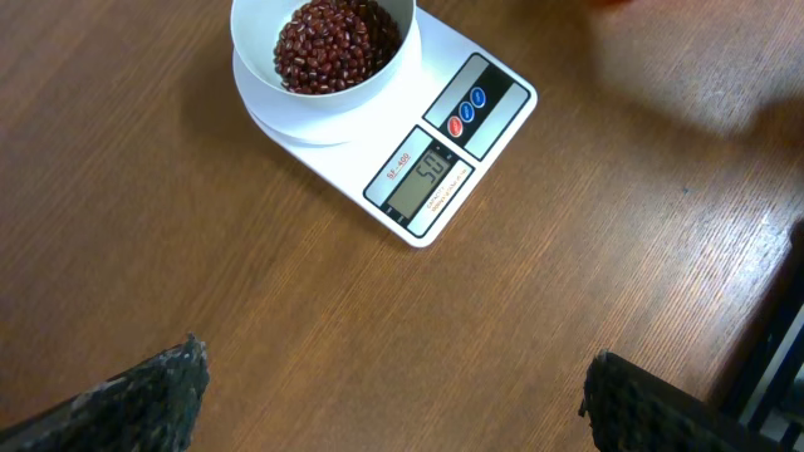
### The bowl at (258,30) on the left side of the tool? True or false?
true

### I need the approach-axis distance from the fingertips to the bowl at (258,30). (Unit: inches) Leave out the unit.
9.6

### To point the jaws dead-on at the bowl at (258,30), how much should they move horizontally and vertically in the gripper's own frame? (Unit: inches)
left 4.0, up 2.8

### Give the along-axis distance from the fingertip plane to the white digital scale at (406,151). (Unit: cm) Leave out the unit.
22.7

